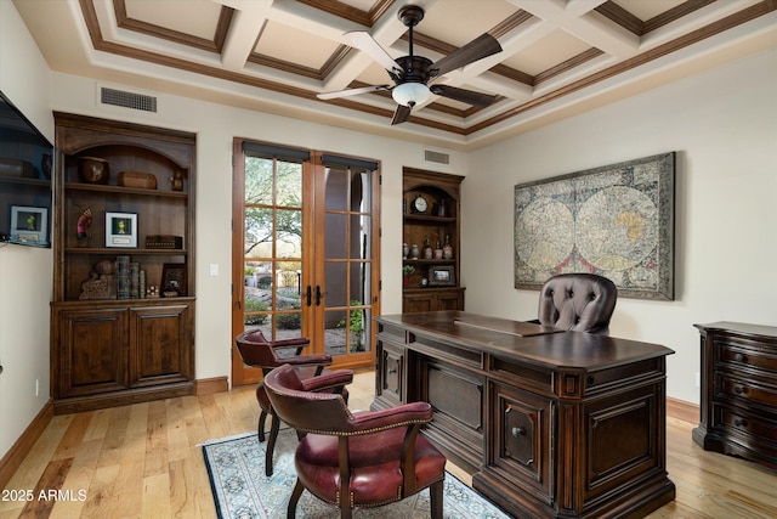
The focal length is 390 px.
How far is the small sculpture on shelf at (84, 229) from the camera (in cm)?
362.3
